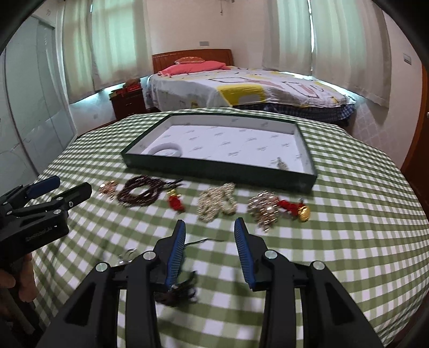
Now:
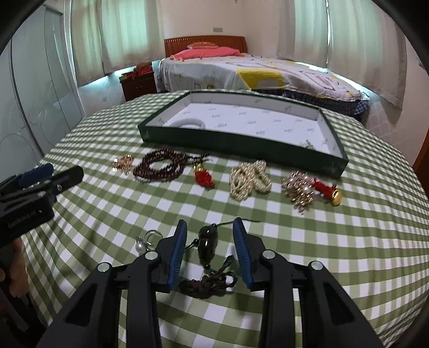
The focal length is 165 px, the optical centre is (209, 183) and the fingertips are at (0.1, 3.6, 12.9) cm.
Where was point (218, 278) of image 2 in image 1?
[182, 289]
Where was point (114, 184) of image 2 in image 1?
[101, 207]
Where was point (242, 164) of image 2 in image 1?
[210, 188]
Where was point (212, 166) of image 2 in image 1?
[184, 191]
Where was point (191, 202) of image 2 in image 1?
[164, 224]
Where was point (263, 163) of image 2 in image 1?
[230, 186]
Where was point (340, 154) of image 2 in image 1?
[310, 170]
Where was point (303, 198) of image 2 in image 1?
[267, 218]
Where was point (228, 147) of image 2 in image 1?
[200, 171]
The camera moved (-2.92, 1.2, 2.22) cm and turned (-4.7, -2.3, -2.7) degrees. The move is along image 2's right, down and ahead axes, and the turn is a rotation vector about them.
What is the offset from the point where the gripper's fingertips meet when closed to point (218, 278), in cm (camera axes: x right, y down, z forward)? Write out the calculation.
In image 1: (182, 289)
Lens distortion: too large to triangulate
Depth by eye ≈ 11.0 cm
Right of the camera ≈ 0.7 cm
Down from the camera ≈ 7.2 cm
From the fingertips = (right, down, depth) − fingertips = (0.7, 7.2, 11.0) − (0.1, 3.6, 12.9) = (0.6, 3.6, -1.9) cm
Would closing now pinch that exact spot? no
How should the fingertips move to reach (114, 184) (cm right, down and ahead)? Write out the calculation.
In image 1: (101, 207)
Lens distortion: too large to triangulate
Depth by eye ≈ 20.3 cm
Right of the camera ≈ -13.3 cm
Down from the camera ≈ 0.0 cm
From the fingertips = (right, down, depth) − fingertips = (-13.3, 0.0, 20.3) − (0.1, 3.6, 12.9) = (-13.4, -3.6, 7.4) cm
Would closing now pinch that exact spot? no
